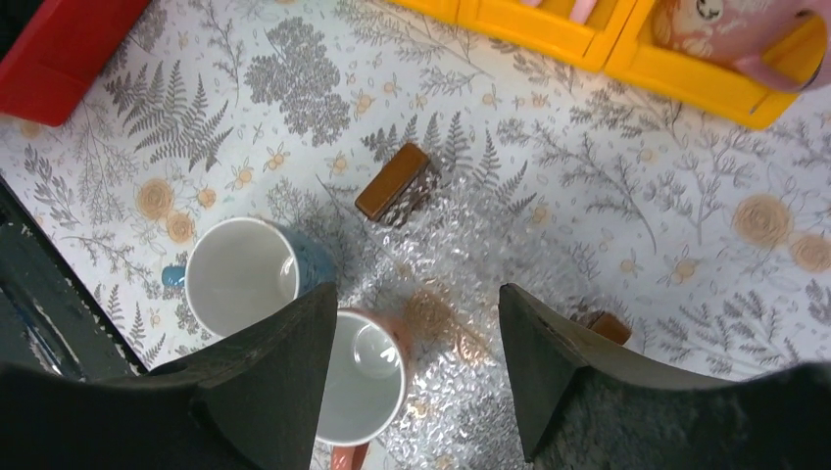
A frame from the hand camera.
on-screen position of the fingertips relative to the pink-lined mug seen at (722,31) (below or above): below
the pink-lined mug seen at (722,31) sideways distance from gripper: right 7.8 inches
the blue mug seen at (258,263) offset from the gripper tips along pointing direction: 4.6 inches
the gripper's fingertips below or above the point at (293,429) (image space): above
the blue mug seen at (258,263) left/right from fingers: left 5.0 inches
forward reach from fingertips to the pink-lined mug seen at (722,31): 7.8 inches
